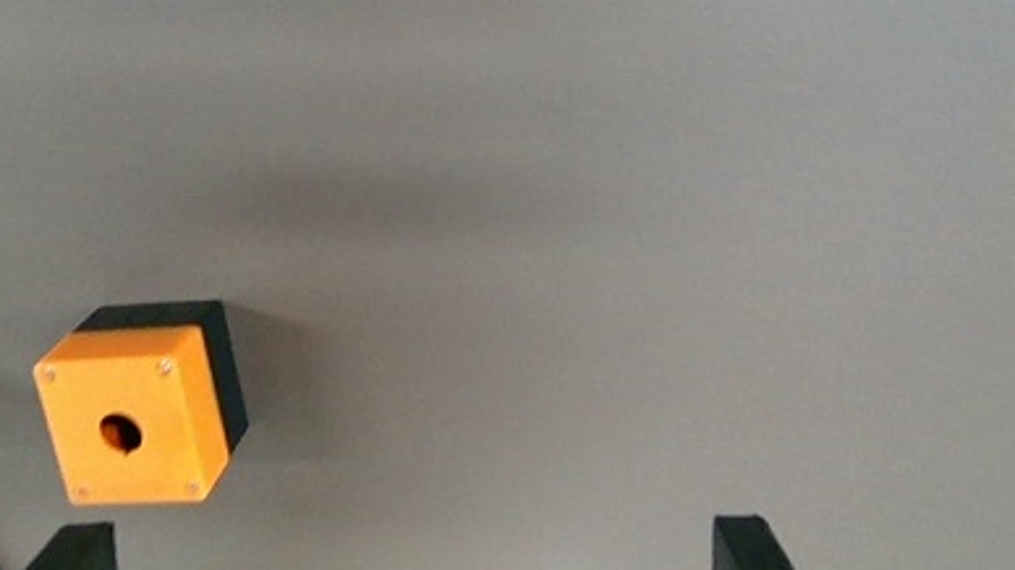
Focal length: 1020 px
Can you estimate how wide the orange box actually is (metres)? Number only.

0.091

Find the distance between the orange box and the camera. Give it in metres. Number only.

0.470

